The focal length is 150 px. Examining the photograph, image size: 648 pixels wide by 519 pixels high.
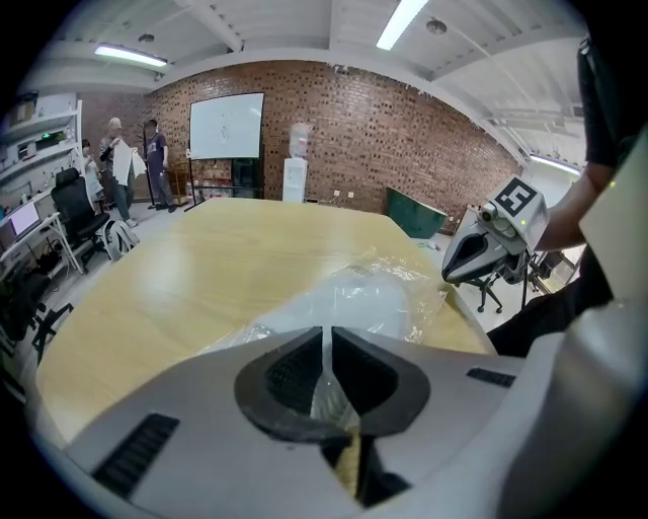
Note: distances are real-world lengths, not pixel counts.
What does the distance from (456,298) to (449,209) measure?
11.919 ft

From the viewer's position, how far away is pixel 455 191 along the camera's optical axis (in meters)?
2.46

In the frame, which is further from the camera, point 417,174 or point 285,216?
point 417,174

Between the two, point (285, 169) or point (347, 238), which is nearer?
point (347, 238)

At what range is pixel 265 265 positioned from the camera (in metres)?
0.20

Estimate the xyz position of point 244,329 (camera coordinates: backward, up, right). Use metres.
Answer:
(-0.125, -0.072, -0.076)

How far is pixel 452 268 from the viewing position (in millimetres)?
196

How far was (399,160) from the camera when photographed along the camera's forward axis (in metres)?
2.22

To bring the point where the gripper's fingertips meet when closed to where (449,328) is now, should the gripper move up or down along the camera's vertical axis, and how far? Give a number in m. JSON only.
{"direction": "down", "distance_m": 0.041}

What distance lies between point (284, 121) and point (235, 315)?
274.8 centimetres

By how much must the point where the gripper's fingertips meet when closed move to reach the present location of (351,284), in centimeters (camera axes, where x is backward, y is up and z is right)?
(-8.7, 1.3, 2.7)

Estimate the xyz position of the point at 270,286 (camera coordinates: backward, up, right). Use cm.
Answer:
(-17.5, -3.9, -6.5)

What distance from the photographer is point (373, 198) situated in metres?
2.59

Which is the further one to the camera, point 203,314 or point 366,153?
point 366,153

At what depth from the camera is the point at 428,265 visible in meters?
0.27

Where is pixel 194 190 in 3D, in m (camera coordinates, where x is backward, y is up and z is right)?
(-2.098, 1.124, -2.301)

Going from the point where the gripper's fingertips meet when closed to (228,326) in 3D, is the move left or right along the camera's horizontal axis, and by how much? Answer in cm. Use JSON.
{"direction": "left", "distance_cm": 10.0}

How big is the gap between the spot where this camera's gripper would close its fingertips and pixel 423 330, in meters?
0.12

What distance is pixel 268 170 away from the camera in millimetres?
2265

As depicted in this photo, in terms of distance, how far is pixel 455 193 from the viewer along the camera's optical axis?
8.159 ft

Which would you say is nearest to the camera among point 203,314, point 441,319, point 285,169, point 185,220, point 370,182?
point 203,314

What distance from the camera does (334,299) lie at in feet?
0.57

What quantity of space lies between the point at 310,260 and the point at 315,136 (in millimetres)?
2549

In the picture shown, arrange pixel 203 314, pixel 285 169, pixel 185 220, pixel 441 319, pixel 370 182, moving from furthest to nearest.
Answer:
1. pixel 370 182
2. pixel 285 169
3. pixel 185 220
4. pixel 441 319
5. pixel 203 314

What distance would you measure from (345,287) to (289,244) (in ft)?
0.40

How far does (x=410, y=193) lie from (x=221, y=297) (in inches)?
124.20

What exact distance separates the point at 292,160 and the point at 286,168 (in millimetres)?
145
